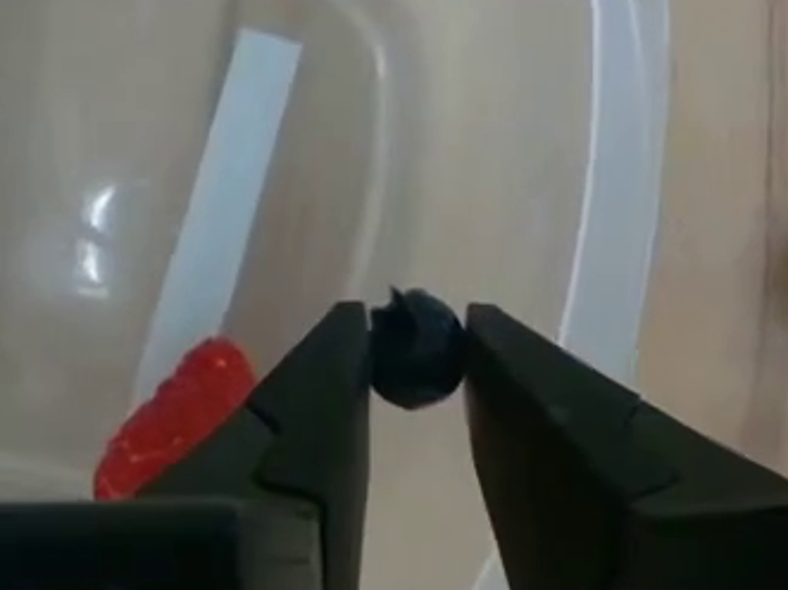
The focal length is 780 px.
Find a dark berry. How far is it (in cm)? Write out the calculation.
Location: (415, 350)
Edge pixels: (418, 289), (418, 408)
Apparent span = 408 - 289 = 119 px
Physical span ≈ 1.6 cm
Distance = focal length × physical span / apparent span = 780 × 1.6 / 119 = 10.5 cm
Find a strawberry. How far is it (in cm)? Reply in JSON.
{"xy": [179, 419], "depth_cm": 12.3}
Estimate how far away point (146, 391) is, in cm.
14.6
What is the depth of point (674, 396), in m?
0.164
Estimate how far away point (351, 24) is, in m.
0.158
